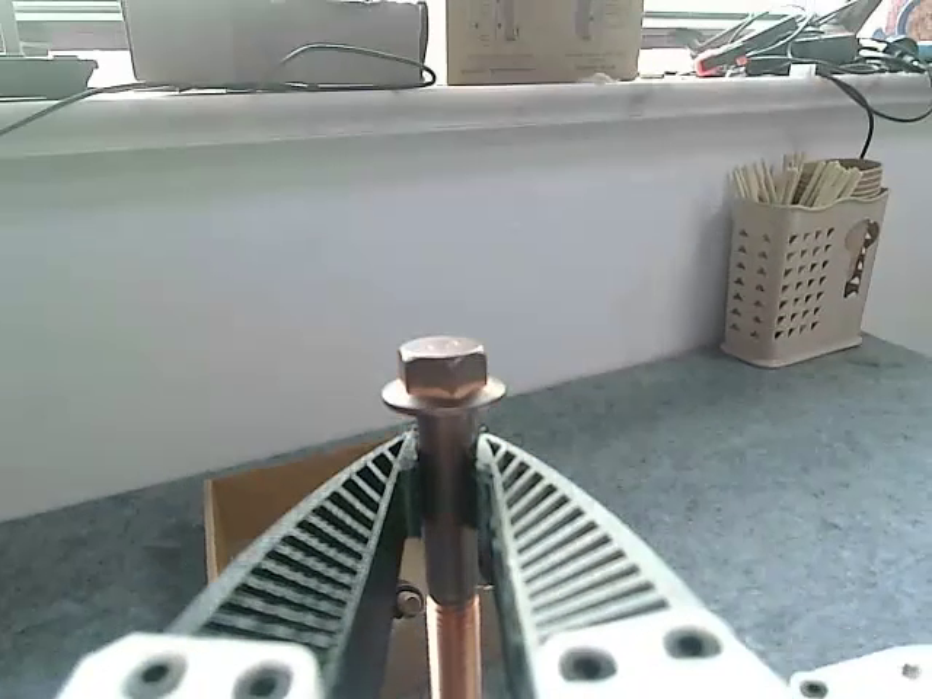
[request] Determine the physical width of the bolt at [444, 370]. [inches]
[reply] 0.6 inches
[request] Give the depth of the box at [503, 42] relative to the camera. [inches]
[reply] 20.7 inches
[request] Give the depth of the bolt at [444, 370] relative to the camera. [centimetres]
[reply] 11.4 centimetres
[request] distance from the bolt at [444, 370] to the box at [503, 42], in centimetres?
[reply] 48.2 centimetres
